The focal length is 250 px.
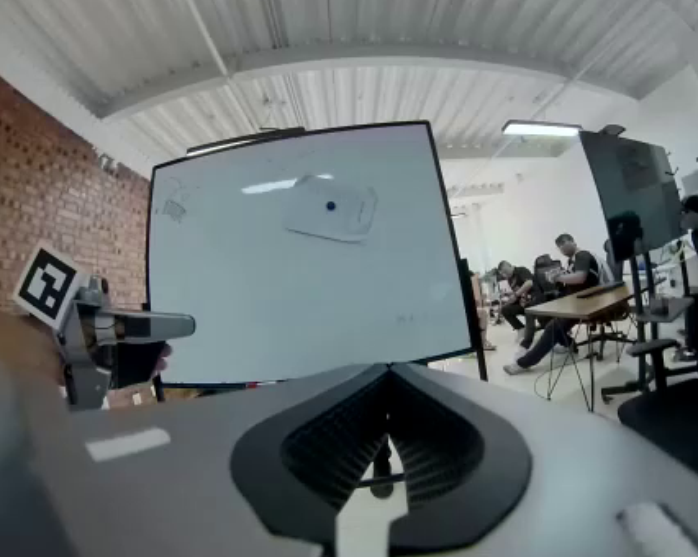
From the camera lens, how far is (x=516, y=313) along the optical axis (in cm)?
277.9

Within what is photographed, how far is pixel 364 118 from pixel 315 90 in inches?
26.68

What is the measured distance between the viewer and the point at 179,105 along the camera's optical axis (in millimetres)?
1849

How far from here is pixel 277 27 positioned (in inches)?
47.22

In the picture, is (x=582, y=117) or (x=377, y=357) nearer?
(x=377, y=357)

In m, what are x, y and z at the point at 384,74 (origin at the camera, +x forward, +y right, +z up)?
(1.751, 0.260, 1.817)

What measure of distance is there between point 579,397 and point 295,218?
2.24 metres

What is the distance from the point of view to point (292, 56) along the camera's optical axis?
1.40m

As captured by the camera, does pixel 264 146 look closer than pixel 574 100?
Yes

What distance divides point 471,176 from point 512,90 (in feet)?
6.16

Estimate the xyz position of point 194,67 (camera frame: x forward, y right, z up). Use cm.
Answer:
(143.3, -132.5, 160.7)

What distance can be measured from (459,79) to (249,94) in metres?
2.02

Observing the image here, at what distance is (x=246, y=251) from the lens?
2.807 ft

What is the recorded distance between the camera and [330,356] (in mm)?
812

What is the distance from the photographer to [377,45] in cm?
137.4

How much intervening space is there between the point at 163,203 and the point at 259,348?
2.329 ft

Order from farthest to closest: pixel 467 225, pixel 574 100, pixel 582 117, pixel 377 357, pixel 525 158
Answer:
pixel 467 225
pixel 525 158
pixel 582 117
pixel 574 100
pixel 377 357

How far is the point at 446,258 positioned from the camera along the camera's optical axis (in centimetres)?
80.1

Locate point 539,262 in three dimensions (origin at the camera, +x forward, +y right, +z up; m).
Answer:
(2.770, 2.591, 0.147)

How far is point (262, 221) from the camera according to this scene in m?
0.86

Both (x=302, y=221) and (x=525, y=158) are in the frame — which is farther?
(x=525, y=158)

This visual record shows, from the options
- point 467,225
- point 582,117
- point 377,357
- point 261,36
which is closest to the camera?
point 377,357

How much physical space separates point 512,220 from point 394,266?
4.47m
